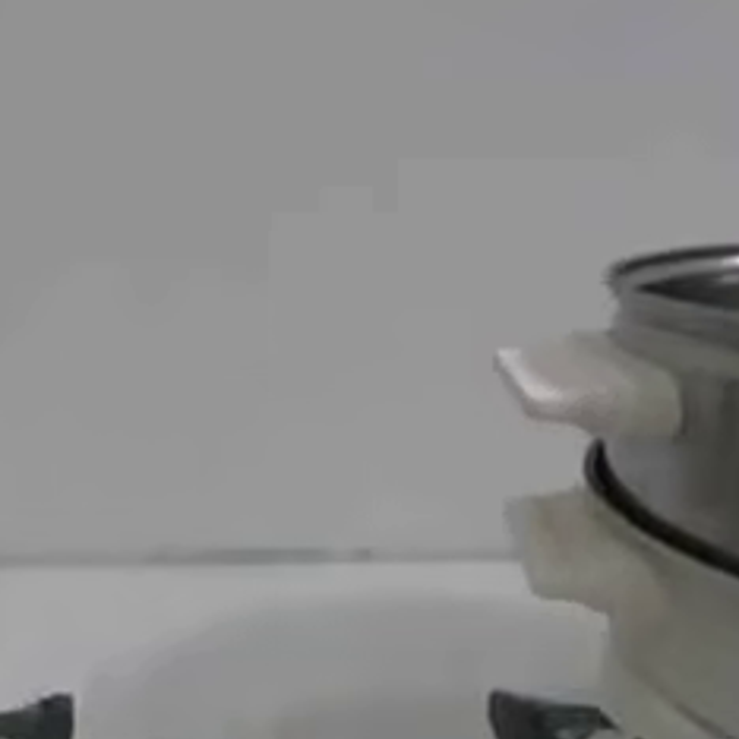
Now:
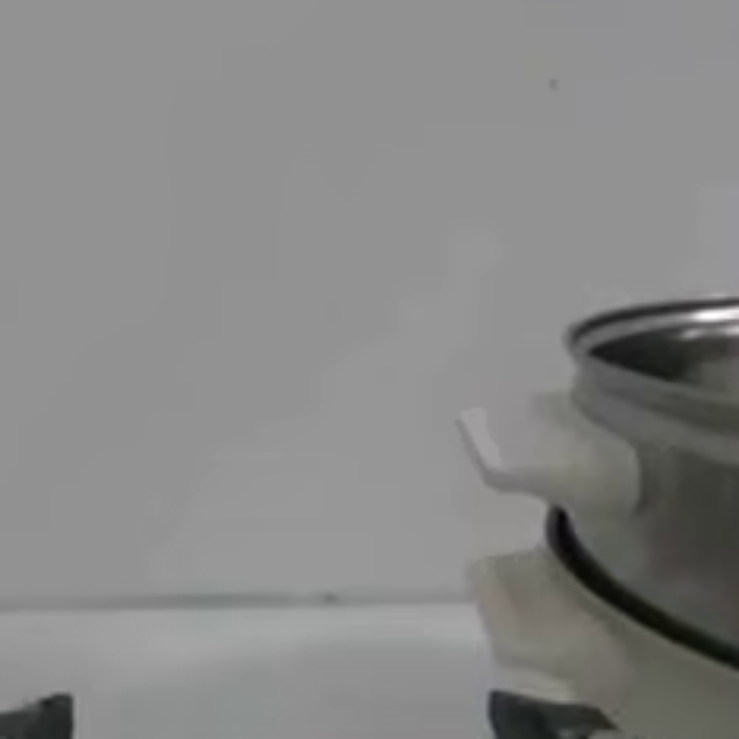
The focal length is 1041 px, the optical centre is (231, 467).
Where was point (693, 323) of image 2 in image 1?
[735, 268]
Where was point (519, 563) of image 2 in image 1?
[557, 502]
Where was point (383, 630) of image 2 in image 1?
[418, 582]
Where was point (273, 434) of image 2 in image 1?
[308, 387]
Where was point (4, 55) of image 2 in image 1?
[43, 6]
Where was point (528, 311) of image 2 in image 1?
[567, 263]
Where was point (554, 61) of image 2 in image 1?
[595, 8]
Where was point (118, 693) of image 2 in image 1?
[155, 640]
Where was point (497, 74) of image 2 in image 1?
[537, 21]
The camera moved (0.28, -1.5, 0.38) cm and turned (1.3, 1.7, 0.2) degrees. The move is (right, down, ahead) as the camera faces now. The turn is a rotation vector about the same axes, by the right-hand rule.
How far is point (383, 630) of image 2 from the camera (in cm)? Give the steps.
Match in image 1: (418, 582)
Lens distortion: small
Corrected for the turn = (418, 582) rotated by (-1.3, -1.7, -0.2) degrees = (387, 605)
Parallax in y = 605 − 630 = -25 px
Pixels from centre = 605 − 467 = 138 px
Depth = (focal length × move down − pixels from centre × move ahead) ÷ parallax = (1041 × (-1.5) − 138 × 0.38) ÷ (-25) = (-1561.5 − 52.44) ÷ (-25) = -1613.94 ÷ (-25) = 64.6 cm
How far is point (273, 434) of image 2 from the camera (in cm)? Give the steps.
Match in image 1: (308, 387)
Lens distortion: small
Corrected for the turn = (308, 387) rotated by (-1.3, -1.7, -0.2) degrees = (277, 411)
Parallax in y = 411 − 434 = -23 px
Pixels from centre = 411 − 467 = -56 px
Depth = (focal length × move down − pixels from centre × move ahead) ÷ parallax = (1041 × (-1.5) − (-56) × 0.38) ÷ (-23) = (-1561.5 − (-21.28)) ÷ (-23) = -1540.22 ÷ (-23) = 67.0 cm
